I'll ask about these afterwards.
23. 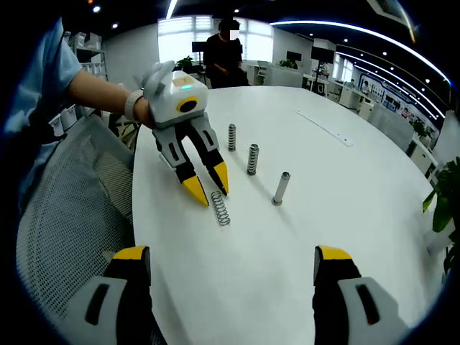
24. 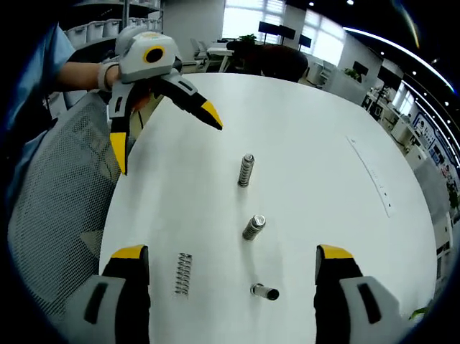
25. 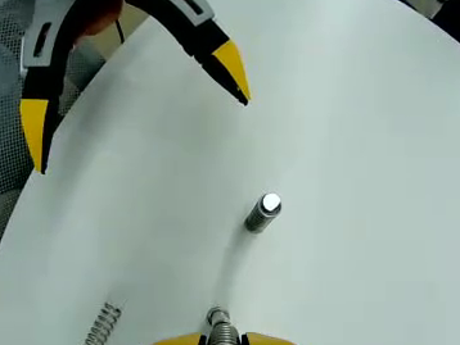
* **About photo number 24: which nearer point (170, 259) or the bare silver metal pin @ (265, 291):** the bare silver metal pin @ (265, 291)
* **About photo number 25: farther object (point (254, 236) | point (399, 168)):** point (399, 168)
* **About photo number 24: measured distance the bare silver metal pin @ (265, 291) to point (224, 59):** 219.4cm
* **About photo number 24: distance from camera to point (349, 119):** 46.5cm
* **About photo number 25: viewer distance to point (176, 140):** 24.6cm
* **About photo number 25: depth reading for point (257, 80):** 28.5cm
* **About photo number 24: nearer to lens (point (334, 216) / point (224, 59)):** point (334, 216)
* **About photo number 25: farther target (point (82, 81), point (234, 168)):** point (82, 81)
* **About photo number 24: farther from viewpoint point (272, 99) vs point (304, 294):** point (272, 99)
